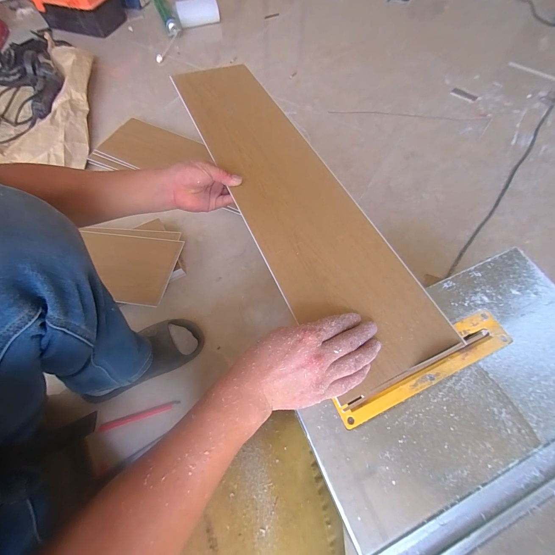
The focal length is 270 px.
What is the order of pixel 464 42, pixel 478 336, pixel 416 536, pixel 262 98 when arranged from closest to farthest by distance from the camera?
pixel 416 536, pixel 478 336, pixel 262 98, pixel 464 42

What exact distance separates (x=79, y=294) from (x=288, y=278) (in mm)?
240

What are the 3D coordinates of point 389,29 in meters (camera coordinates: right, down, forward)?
(0.546, -1.207, 1.333)

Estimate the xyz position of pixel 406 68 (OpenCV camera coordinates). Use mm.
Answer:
(545, -881, 1152)

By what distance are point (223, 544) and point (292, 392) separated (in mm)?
174

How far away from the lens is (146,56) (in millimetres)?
1256

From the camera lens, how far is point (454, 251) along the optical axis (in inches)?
29.34

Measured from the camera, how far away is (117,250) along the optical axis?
70.1 centimetres

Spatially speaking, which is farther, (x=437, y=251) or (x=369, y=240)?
(x=437, y=251)

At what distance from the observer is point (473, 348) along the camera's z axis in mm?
346

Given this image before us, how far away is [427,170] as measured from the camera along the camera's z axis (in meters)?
0.882

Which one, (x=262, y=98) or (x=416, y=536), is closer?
(x=416, y=536)

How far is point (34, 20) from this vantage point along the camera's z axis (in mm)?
1459

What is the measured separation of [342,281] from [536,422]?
10.49 inches

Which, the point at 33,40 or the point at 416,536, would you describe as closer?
the point at 416,536

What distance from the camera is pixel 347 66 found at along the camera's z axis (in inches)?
45.40

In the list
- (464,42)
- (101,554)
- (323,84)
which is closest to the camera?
(101,554)

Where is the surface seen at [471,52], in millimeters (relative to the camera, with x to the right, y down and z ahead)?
(868, -1008, 1225)

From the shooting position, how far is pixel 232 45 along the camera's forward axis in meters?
1.357

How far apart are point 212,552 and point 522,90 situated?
1656mm

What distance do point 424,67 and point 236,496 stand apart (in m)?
1.574

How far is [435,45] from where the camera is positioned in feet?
4.143

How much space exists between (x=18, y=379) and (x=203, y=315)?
1.306 ft
